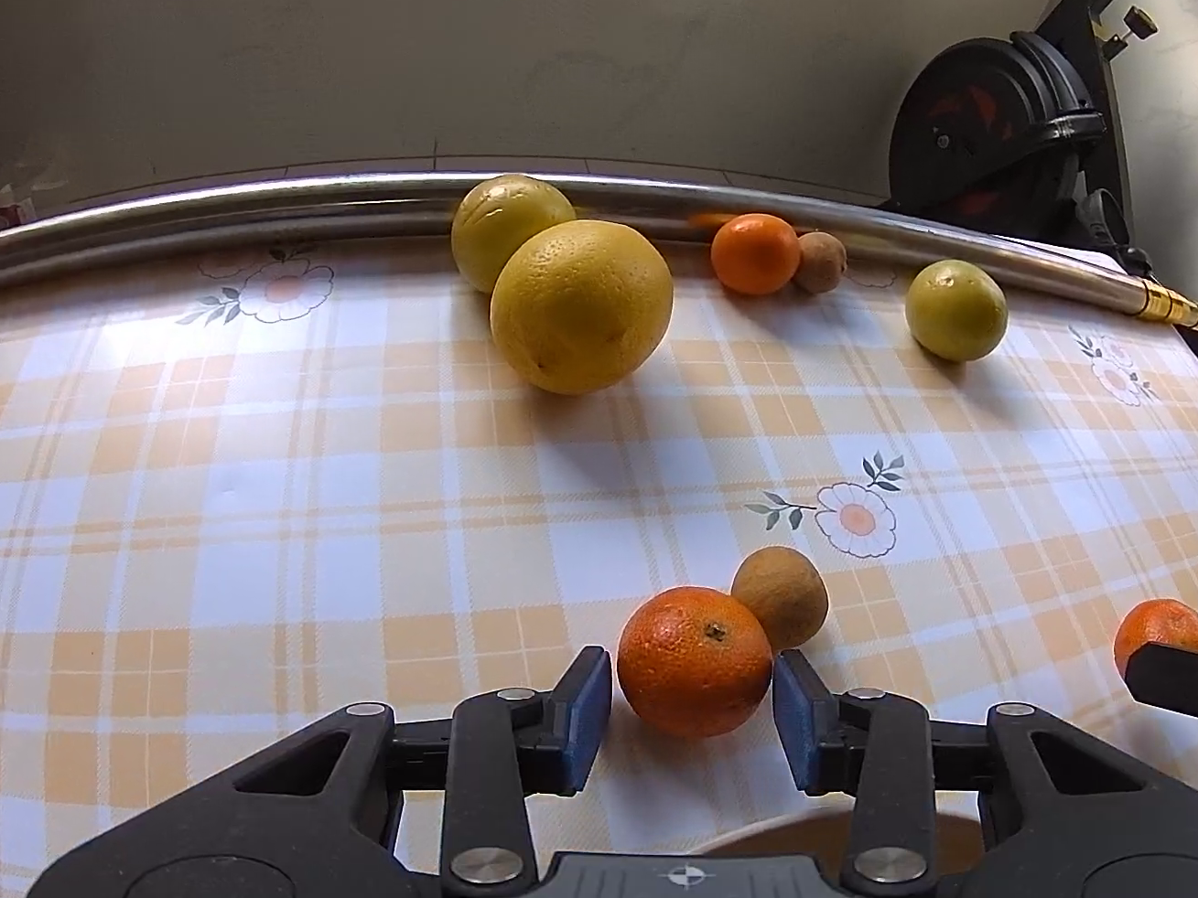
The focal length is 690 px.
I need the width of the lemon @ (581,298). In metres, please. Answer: about 0.058 metres
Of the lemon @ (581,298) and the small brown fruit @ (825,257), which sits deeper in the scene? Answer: the small brown fruit
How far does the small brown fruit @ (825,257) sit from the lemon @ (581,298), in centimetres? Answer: about 14.0 centimetres
